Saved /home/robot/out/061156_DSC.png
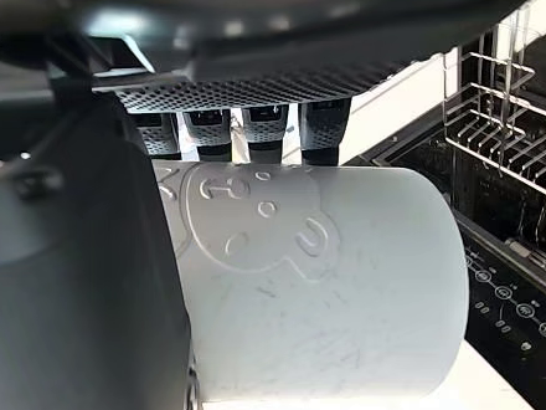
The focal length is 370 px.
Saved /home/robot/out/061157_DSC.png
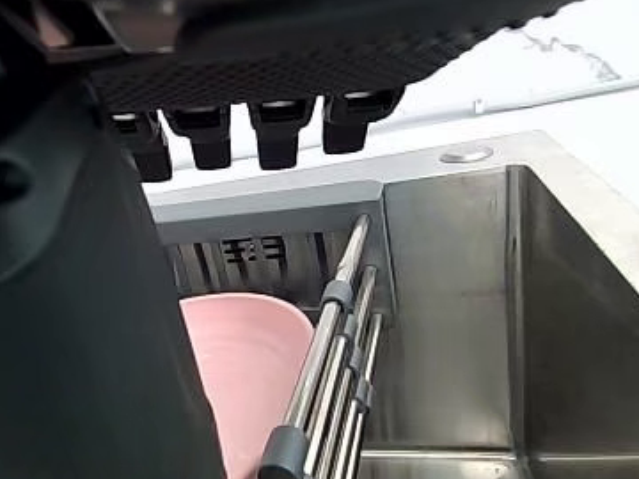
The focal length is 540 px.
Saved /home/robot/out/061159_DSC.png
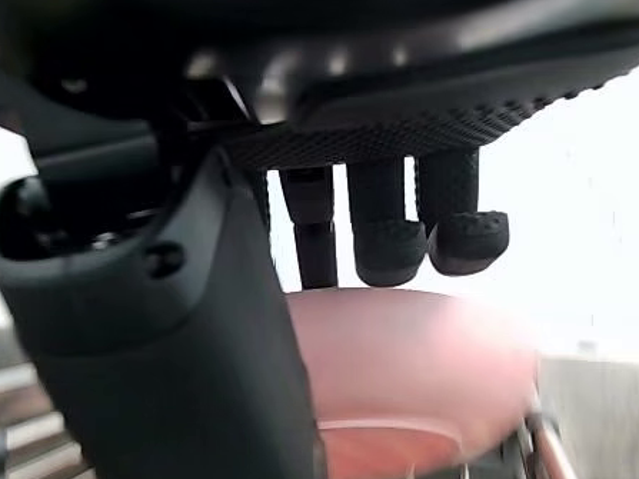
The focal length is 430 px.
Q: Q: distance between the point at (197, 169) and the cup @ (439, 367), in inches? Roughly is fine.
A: 3 inches
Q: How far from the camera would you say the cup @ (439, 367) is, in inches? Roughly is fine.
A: 4 inches
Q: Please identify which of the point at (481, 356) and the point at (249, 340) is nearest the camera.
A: The point at (249, 340)
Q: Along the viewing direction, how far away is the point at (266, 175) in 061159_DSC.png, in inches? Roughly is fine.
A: 4 inches
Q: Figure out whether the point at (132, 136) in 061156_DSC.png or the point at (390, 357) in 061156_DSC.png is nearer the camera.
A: The point at (132, 136) in 061156_DSC.png
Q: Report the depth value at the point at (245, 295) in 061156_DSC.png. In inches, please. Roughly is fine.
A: 3 inches
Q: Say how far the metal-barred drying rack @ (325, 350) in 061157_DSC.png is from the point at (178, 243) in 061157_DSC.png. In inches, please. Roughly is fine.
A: 6 inches
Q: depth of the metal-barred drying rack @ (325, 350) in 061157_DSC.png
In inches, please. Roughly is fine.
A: 8 inches
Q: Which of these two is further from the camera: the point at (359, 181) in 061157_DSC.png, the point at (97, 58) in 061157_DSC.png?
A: The point at (359, 181) in 061157_DSC.png
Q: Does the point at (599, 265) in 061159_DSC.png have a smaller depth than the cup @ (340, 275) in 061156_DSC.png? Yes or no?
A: No
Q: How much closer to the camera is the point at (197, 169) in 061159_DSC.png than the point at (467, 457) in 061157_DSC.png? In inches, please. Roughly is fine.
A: 12 inches
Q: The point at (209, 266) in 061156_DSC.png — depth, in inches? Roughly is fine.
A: 3 inches
